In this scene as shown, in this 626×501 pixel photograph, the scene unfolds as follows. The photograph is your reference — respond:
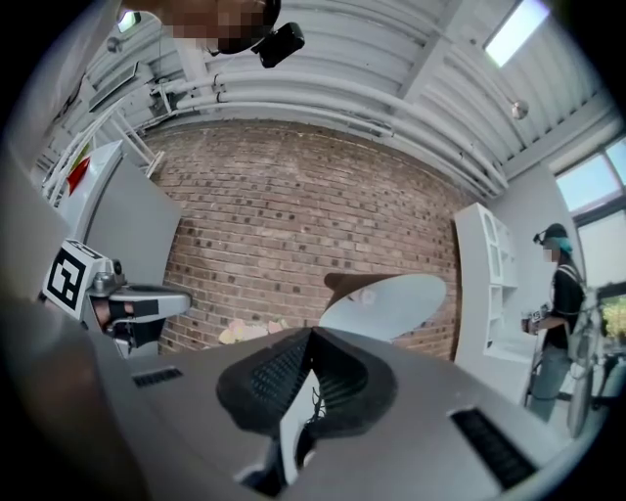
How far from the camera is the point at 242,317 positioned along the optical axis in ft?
2.298

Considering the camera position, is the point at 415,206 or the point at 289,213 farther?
the point at 415,206

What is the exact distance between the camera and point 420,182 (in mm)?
1162

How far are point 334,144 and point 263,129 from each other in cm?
61.6

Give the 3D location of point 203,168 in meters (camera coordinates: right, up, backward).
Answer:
(-0.810, 0.596, -0.855)

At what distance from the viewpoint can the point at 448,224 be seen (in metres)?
1.099

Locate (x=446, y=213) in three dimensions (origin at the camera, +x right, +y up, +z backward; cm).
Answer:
(128.0, 35.1, -112.8)

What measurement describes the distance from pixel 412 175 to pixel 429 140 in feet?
1.307

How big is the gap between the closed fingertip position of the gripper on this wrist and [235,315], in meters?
0.780

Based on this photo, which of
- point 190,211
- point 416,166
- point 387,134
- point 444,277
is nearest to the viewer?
point 190,211

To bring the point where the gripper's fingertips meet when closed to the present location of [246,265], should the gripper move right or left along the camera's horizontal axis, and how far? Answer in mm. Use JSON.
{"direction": "left", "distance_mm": 362}

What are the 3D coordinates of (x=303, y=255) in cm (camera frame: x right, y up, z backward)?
(-6.0, -3.4, -82.8)

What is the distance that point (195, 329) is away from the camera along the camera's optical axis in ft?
2.079

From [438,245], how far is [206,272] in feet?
5.496

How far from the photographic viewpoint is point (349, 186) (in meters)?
0.992

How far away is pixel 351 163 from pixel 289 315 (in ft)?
3.803

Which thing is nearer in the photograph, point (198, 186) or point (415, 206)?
point (198, 186)

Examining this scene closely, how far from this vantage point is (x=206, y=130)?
950 millimetres

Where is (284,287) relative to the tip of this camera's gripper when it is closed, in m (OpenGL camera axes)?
(-0.156, -0.148, -0.666)

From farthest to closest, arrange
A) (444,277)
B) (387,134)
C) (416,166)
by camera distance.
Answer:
(416,166) → (387,134) → (444,277)

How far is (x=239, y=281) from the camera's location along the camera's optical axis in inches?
29.16

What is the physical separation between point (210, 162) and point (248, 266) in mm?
854

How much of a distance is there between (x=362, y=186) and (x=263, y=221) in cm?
74.2

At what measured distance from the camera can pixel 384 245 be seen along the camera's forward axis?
93.0cm

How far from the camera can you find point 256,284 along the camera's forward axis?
0.753m

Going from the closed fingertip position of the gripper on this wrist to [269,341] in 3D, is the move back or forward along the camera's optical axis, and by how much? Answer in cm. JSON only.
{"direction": "back", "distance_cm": 2.7}

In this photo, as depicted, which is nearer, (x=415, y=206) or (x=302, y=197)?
(x=302, y=197)
